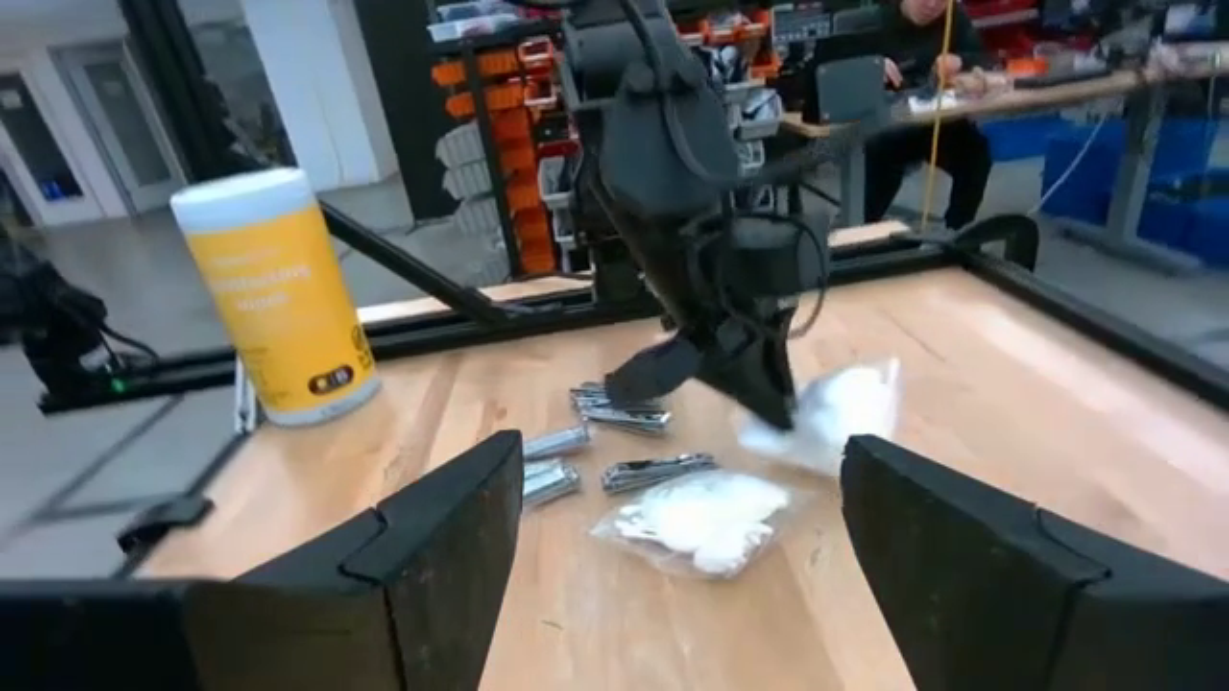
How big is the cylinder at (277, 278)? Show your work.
True span ≈ 21.7 cm
Endpoints: (232, 178), (339, 414)
Span in the image = √((339 - 232)² + (414 - 178)²) = 259 px
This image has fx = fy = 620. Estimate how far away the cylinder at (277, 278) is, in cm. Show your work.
Depth = focal length × true span / span in the image = 620 × 21.7 / 259 = 51.9 cm
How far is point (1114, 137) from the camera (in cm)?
263.0
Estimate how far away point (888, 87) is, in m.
2.155
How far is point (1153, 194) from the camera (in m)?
2.602
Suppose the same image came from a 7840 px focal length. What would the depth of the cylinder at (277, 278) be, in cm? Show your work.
Depth = focal length × true span / span in the image = 7840 × 21.7 / 259 = 656.9 cm
